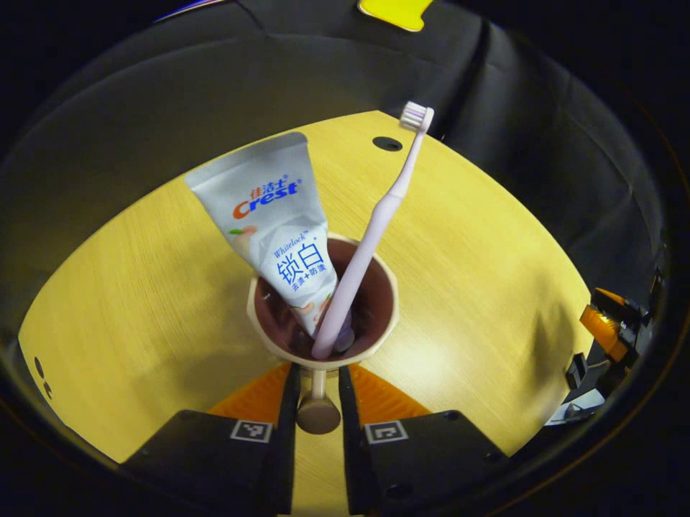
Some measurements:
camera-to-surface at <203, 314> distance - 20 cm
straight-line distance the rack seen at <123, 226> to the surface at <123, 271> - can't see any rack
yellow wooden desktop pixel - <149, 301>
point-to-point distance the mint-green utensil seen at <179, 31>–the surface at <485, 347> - not visible
